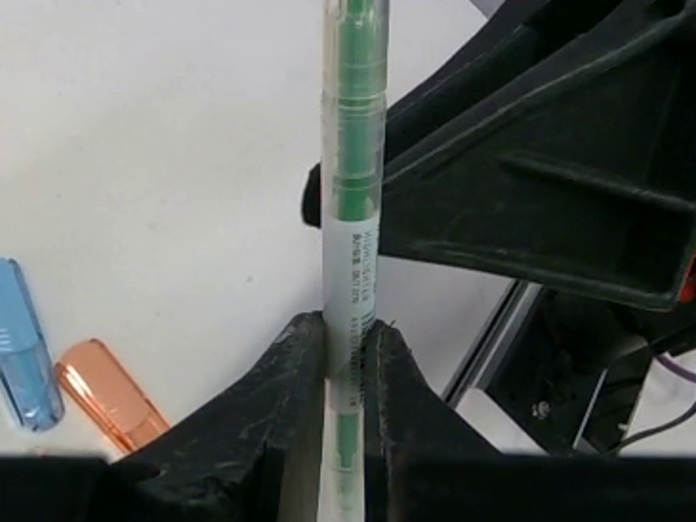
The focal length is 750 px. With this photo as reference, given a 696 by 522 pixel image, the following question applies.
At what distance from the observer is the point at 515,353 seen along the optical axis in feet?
1.66

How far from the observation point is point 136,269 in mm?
409

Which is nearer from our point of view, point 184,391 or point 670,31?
point 670,31

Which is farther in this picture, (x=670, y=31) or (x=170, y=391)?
(x=170, y=391)

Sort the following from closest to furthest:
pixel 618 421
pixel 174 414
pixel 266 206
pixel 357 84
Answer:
pixel 357 84
pixel 174 414
pixel 266 206
pixel 618 421

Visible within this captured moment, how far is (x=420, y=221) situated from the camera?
147 millimetres

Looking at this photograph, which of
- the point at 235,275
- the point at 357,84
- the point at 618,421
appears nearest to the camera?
the point at 357,84

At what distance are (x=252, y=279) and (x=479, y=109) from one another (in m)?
0.31

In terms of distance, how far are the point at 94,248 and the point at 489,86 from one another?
0.29m

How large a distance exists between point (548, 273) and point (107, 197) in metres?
0.32

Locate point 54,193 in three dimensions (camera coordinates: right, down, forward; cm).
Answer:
(-15.7, -3.6, 40.5)

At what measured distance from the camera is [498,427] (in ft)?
1.56

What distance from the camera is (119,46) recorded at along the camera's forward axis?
18.52 inches

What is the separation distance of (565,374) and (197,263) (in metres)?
0.27

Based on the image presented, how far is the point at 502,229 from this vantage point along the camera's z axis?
0.16 m

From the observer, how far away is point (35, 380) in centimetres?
34.6

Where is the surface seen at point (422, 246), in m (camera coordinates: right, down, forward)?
(0.015, -0.003, 0.149)

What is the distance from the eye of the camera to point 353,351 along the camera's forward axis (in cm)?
13.8

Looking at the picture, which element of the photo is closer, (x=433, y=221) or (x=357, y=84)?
(x=357, y=84)

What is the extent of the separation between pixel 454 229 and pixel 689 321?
1.108 ft

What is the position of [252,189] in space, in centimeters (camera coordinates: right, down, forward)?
(-5.9, -4.5, 47.3)

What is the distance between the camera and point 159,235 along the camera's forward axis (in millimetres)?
425

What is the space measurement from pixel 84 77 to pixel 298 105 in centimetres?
14.4
